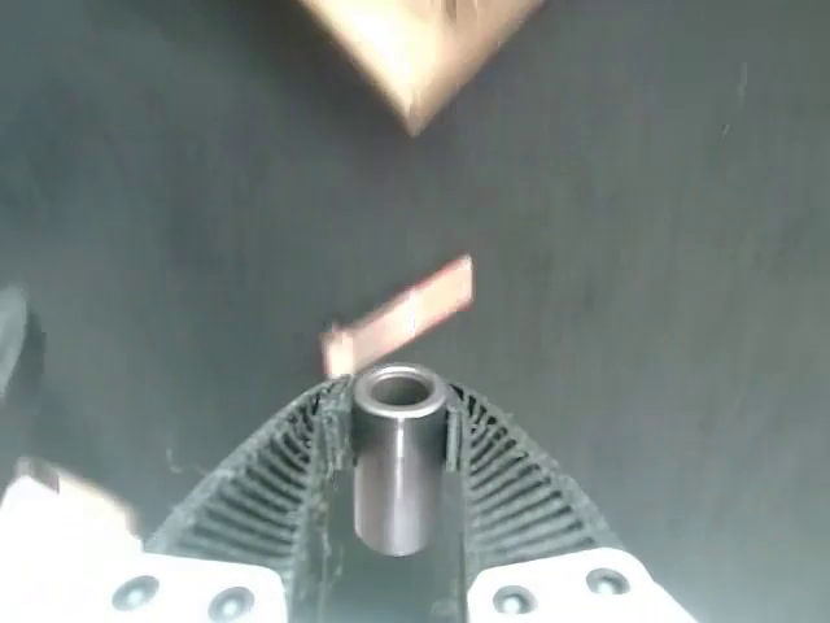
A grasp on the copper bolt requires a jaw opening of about 2.1 cm.
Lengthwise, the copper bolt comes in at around 8.2 cm.
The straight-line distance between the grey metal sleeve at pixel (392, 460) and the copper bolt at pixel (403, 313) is 16.6 cm.
